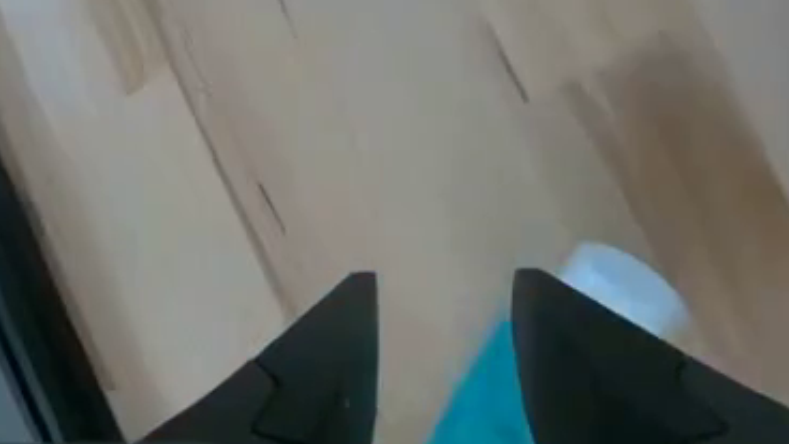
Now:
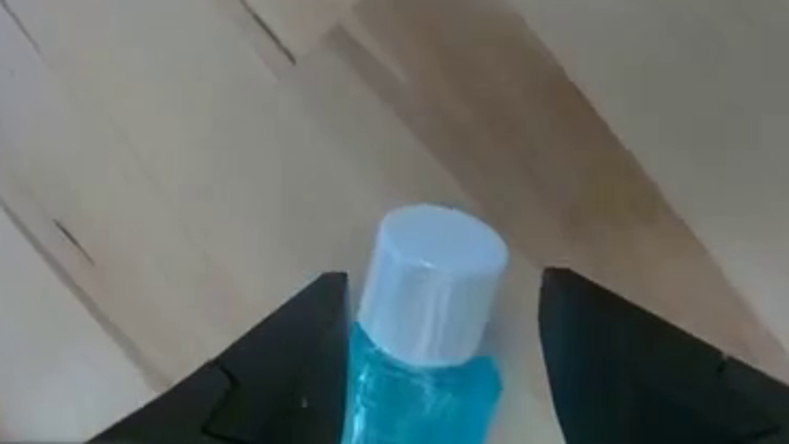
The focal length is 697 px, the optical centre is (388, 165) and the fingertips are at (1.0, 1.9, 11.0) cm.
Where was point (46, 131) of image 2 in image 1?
[278, 105]
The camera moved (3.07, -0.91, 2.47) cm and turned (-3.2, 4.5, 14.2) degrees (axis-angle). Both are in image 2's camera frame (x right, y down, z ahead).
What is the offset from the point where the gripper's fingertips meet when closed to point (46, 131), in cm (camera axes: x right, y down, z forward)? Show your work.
In image 1: (278, 105)
Lens distortion: small
Corrected for the turn = (278, 105) rotated by (3.2, -4.5, -14.2) degrees = (204, 101)
Shift in x = 204 − 46 = 158 px
Pixels from centre = 204 − 388 = -184 px
Depth = (focal length × move right − pixels from centre × move ahead) ÷ shift = (697 × 3.07 − (-184) × 2.47) ÷ 158 = (2139.79 − (-454.48)) ÷ 158 = 2594.27 ÷ 158 = 16.4 cm
Right of the camera = (x − centre x) × depth ÷ focal length = (46 − 388) × 16.4 ÷ 697 = -8.0 cm
Down from the camera = (y − centre y) × depth ÷ focal length = (131 − 165) × 16.4 ÷ 697 = -0.8 cm
Offset = (right, down, depth) − fingertips = (-8.0, -0.8, 16.4) − (1.0, 1.9, 11.0) = (-9.0, -2.7, 5.4) cm
If I closed now, would that point be between the fingertips? no
